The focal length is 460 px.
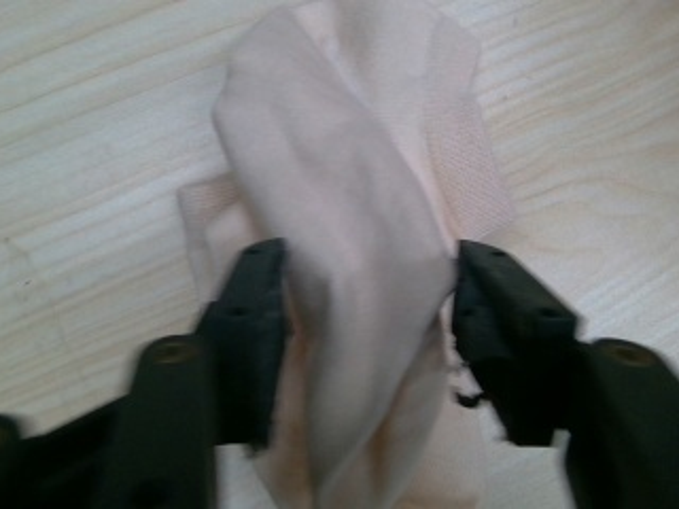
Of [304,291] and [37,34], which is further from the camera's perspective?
[37,34]

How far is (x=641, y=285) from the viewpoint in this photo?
15.5 centimetres

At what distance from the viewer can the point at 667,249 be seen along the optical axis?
0.156 meters

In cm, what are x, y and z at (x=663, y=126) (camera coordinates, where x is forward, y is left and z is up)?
(15.9, -11.1, 4.4)

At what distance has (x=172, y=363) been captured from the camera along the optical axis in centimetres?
6.6

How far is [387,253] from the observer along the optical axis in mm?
103

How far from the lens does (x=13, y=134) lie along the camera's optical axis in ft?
0.481

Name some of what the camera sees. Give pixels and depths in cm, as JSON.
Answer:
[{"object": "cloth", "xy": [357, 274], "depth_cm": 10.1}]

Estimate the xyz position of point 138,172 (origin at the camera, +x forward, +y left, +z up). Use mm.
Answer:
(148, 65, 27)

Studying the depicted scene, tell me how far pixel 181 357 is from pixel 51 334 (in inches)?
4.05

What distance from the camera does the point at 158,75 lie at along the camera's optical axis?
15.0 centimetres

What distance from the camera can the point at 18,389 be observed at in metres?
0.143

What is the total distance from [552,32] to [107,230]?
164mm

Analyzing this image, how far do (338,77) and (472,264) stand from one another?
0.261 ft

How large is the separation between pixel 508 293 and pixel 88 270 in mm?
128

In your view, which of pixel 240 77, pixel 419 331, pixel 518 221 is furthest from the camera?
pixel 518 221

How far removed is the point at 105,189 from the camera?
0.147m

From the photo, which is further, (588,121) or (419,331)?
(588,121)
